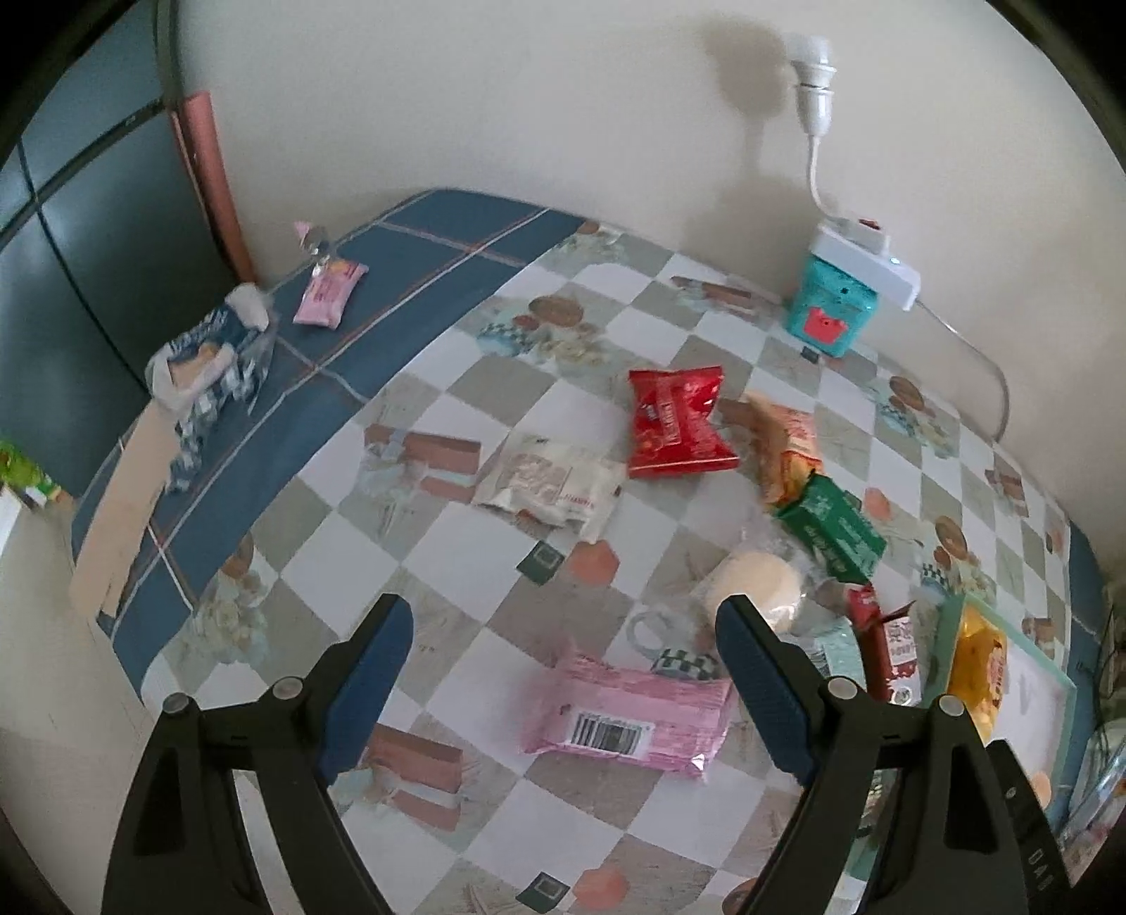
If the camera were focused on the white packet at (553, 481), would switching to the pink packet at (647, 719) mean focusing farther away? No
To touch the pink packet at (647, 719), would the camera have to travel farther than the red packet at (674, 436) is from it? No
After a quarter turn clockwise of the image, which of the white packet at (553, 481) or the pink packet at (647, 719) lies closer to the left edge? The pink packet
